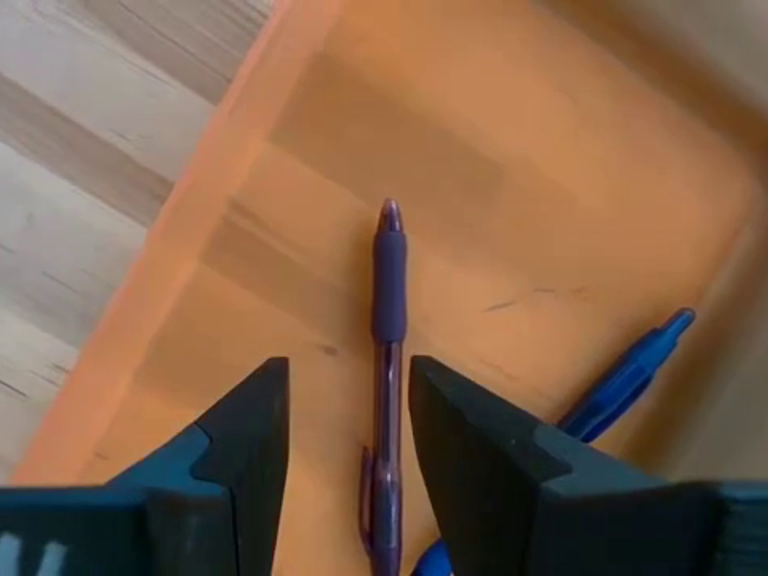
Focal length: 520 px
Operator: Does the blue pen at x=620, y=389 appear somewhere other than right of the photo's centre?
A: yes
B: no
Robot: B
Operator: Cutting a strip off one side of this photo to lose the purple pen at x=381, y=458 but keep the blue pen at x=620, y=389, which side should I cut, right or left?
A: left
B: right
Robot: A
